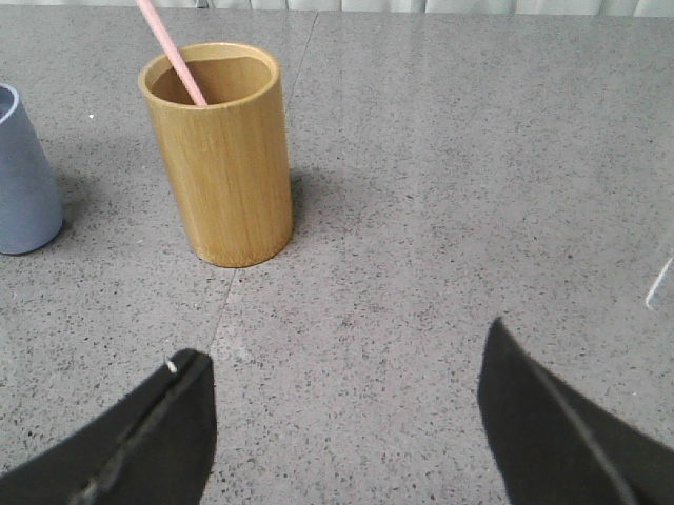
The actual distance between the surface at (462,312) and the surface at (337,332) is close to 8.3 centimetres.
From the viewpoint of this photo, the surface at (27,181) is 35.3 centimetres away.
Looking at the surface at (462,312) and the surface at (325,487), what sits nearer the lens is the surface at (325,487).
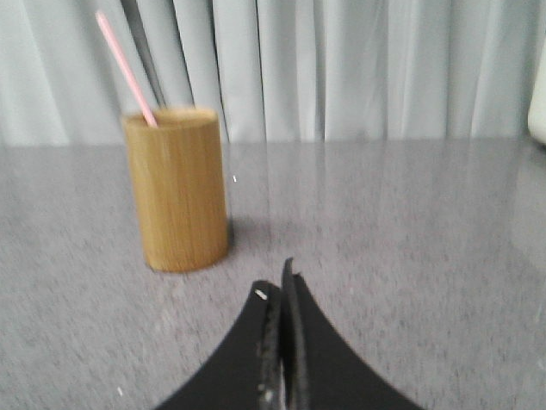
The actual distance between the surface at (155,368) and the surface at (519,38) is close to 71.4 centimetres.
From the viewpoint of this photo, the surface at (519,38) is 67.3 centimetres away.
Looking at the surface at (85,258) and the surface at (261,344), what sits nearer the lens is the surface at (261,344).
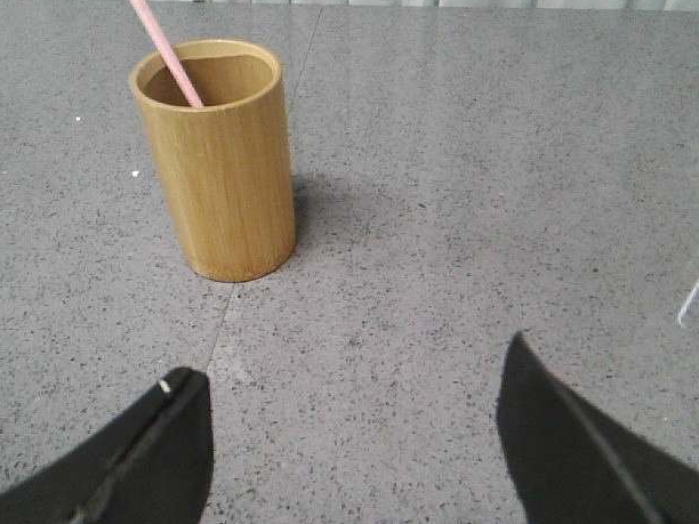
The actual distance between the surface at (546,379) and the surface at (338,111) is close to 44.6 centimetres.
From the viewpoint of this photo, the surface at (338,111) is 51.5 centimetres away.
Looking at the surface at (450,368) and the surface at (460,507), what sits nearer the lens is the surface at (460,507).
